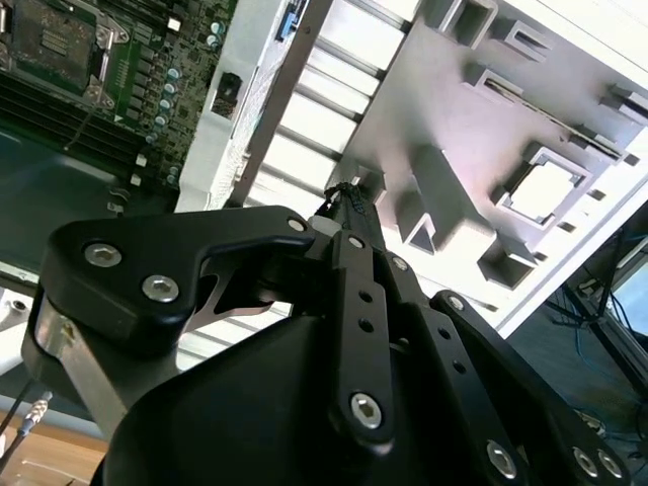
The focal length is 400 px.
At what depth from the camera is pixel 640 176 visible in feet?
1.207

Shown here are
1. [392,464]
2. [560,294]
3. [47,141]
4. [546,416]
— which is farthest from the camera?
[560,294]

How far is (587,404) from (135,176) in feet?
7.035

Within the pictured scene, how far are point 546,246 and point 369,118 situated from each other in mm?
231

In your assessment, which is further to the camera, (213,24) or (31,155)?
(31,155)

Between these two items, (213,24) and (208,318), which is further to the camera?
(213,24)

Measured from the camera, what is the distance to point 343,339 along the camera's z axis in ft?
0.253

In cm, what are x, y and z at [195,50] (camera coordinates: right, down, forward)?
(-9.7, -14.6, 30.6)

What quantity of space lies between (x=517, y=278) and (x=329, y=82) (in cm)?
25.2

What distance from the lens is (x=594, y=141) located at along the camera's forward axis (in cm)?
31.5

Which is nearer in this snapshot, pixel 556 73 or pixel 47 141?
pixel 556 73

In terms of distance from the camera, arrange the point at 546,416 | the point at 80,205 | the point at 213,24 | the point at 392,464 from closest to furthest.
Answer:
the point at 392,464
the point at 546,416
the point at 213,24
the point at 80,205

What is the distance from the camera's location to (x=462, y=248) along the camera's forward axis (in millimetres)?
244

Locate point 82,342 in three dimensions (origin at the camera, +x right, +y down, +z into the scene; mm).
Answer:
(-43, 18, 71)

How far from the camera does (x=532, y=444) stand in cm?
8.6

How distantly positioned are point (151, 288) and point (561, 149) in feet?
1.239

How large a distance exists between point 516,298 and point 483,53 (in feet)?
0.878

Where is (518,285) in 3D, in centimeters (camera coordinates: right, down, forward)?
(18.8, 4.3, 38.2)

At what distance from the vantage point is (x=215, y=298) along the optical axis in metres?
0.101

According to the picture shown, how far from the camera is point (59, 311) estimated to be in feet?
0.245

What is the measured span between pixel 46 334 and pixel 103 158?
320 mm

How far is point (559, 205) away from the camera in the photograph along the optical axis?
378mm

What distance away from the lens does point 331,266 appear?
0.108m
